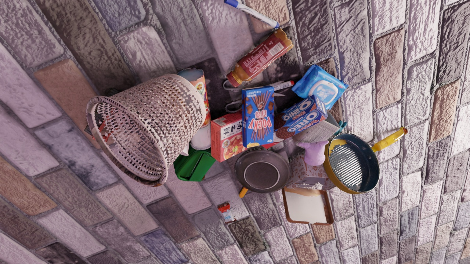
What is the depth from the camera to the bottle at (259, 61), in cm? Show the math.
Opposite edges: (230, 83), (287, 36)
True span across the view ≈ 18.0 cm
Span in pixels = √((287 − 230)² + (83 − 36)²) = 74 px
Focal length ≈ 340 px
Distance from the camera = focal length × true span / span in pixels = 340 × 18.0 / 74 = 82.7 cm
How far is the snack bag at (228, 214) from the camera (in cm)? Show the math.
Opposite edges: (222, 203), (230, 222)
True span across the view ≈ 7.5 cm
Span in pixels = √((230 − 222)² + (222 − 203)²) = 21 px
Distance from the camera = focal length × true span / span in pixels = 340 × 7.5 / 21 = 121.4 cm
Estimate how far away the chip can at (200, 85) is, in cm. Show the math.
Opposite edges: (189, 68), (204, 149)
True span across the view ≈ 21.4 cm
Span in pixels = √((204 − 189)² + (149 − 68)²) = 82 px
Distance from the camera = focal length × true span / span in pixels = 340 × 21.4 / 82 = 88.7 cm
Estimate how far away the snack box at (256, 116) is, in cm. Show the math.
Opposite edges: (258, 87), (258, 146)
True span across the view ≈ 15.6 cm
Span in pixels = 146 − 87 = 59 px
Distance from the camera = focal length × true span / span in pixels = 340 × 15.6 / 59 = 89.9 cm
